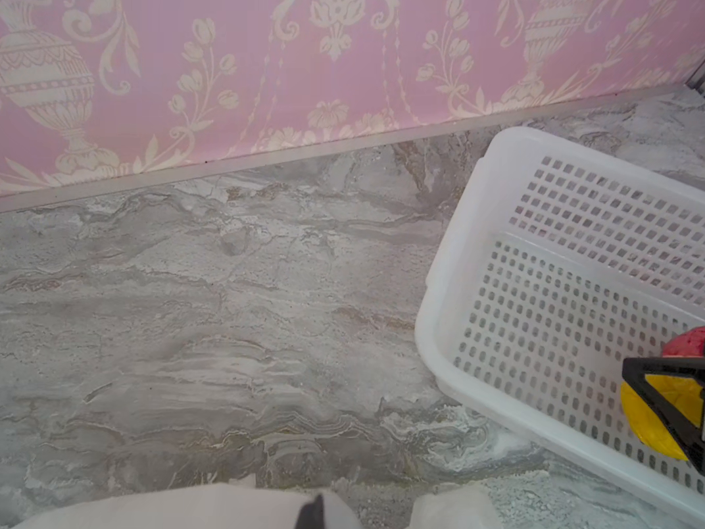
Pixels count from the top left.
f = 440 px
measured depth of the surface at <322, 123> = 543 millimetres
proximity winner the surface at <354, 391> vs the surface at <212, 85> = the surface at <354, 391>
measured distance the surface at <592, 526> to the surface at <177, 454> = 334 millimetres
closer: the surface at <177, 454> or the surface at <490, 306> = the surface at <177, 454>
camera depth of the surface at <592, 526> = 358 millimetres
